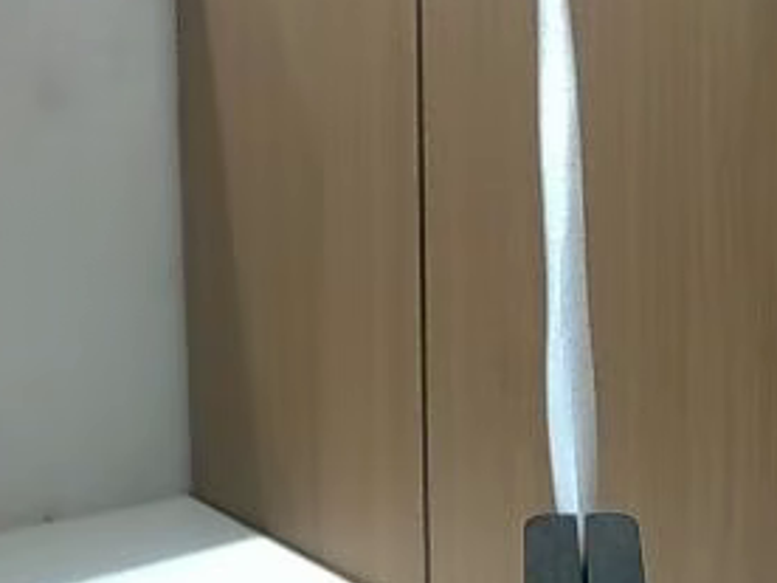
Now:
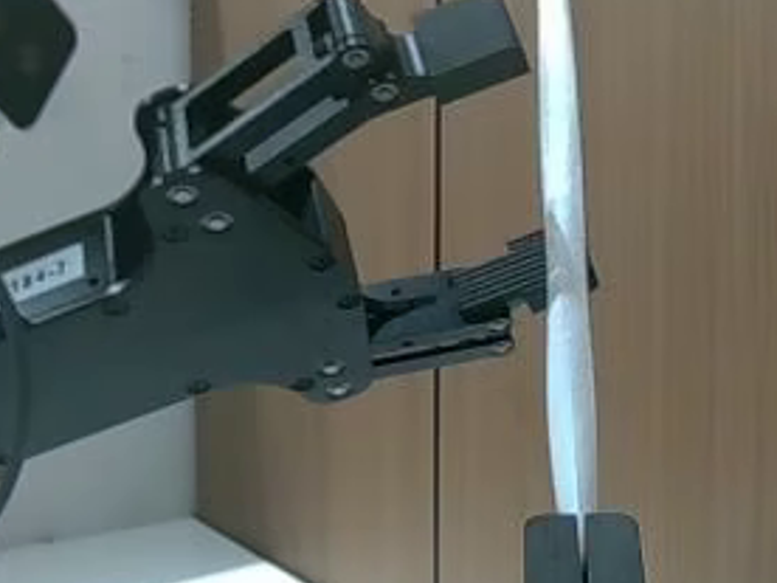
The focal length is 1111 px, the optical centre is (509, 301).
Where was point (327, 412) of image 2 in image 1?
[319, 383]
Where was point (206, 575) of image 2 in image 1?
[202, 551]
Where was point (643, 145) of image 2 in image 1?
[617, 124]
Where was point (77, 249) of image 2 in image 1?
moved
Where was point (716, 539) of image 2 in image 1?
[691, 495]
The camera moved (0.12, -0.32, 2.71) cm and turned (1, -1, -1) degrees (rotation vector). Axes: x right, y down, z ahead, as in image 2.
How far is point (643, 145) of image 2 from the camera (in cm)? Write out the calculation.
Match in image 1: (617, 124)
Lens distortion: small
Without the rotation = (617, 124) rotated by (-1, 1, 1) degrees = (639, 146)
Parallax in x = 639 - 643 = -4 px, too small to triangulate
Depth by eye ≈ 50.0 cm
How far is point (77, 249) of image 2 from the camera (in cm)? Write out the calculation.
Match in image 1: it moved, so can't triangulate
Depth by eye ≈ 24.1 cm
